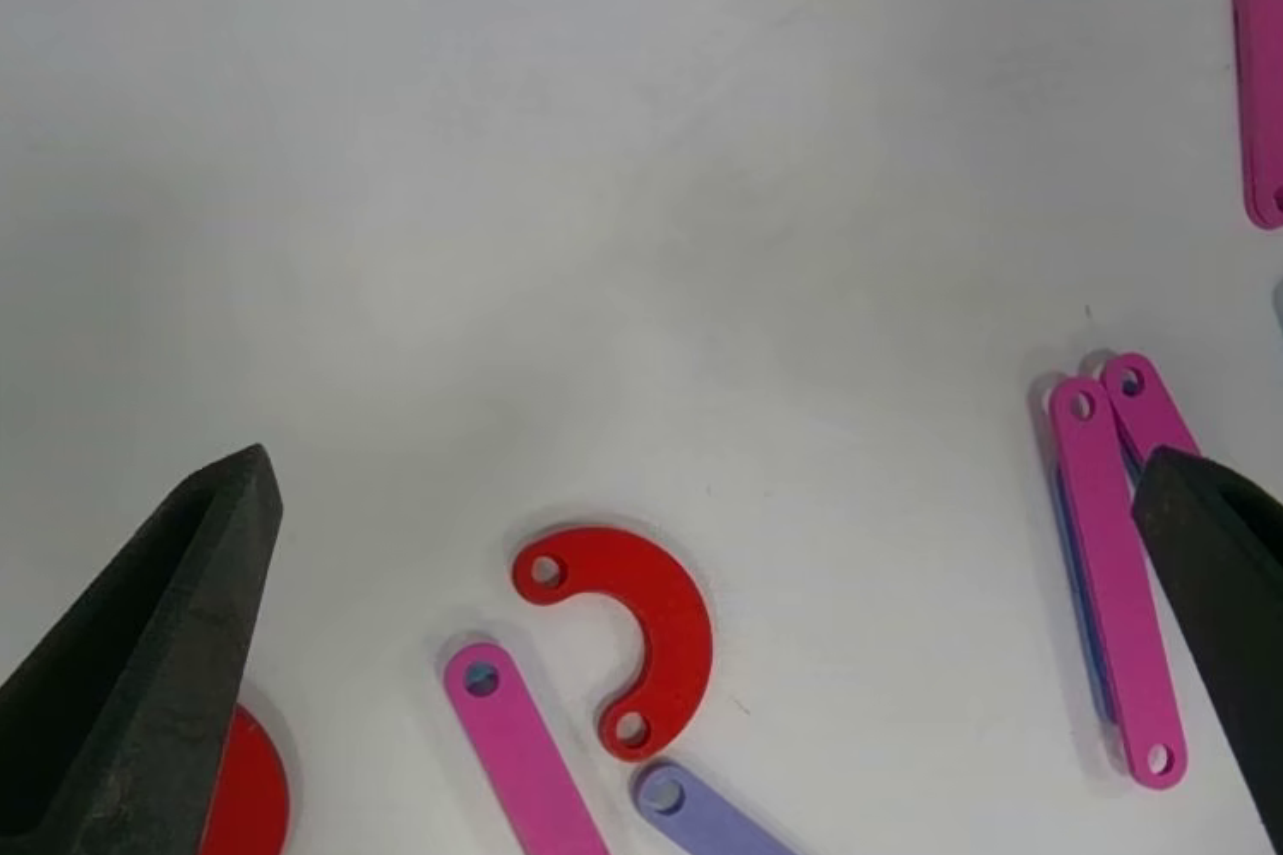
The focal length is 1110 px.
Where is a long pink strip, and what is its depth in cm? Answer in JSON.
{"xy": [1093, 484], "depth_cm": 34.2}
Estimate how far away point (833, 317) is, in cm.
33.9
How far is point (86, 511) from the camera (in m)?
0.292
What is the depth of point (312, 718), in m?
0.300
